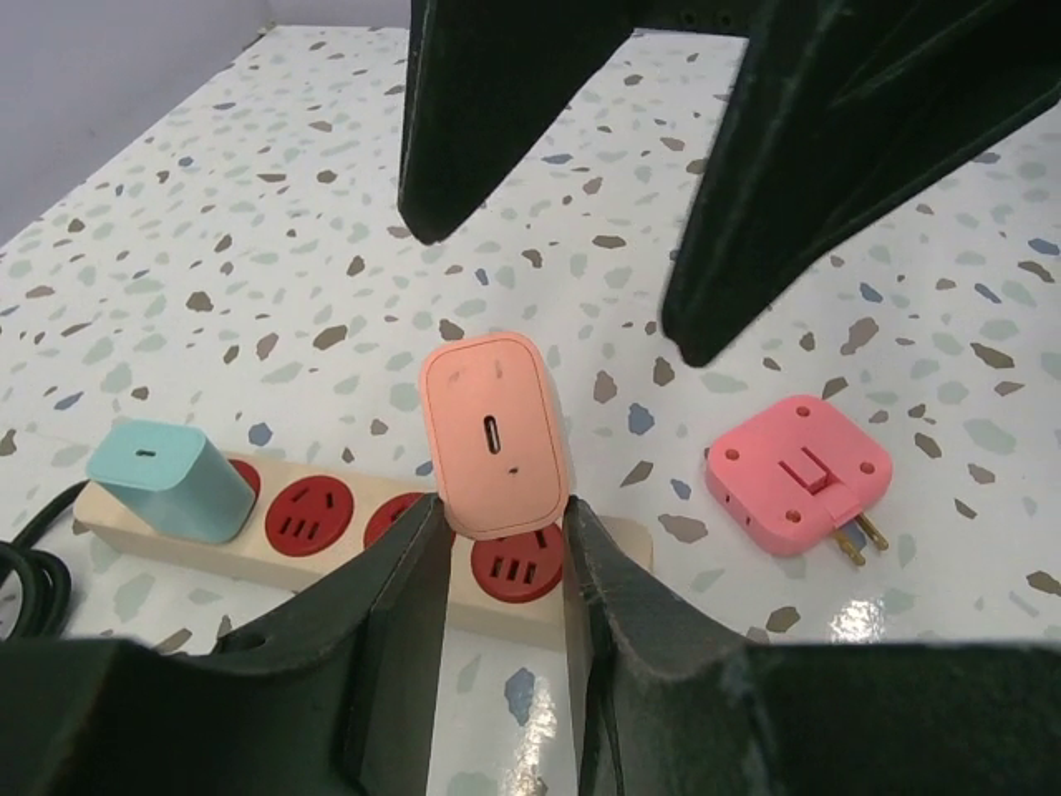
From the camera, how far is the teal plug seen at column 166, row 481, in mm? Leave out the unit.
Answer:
226
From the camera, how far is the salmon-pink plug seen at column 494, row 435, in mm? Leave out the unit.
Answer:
137
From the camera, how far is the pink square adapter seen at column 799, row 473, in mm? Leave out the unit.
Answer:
265
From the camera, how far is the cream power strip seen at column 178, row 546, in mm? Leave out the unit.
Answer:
266
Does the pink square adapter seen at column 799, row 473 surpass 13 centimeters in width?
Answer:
No.
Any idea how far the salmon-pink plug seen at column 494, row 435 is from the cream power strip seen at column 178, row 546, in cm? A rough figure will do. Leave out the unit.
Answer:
20
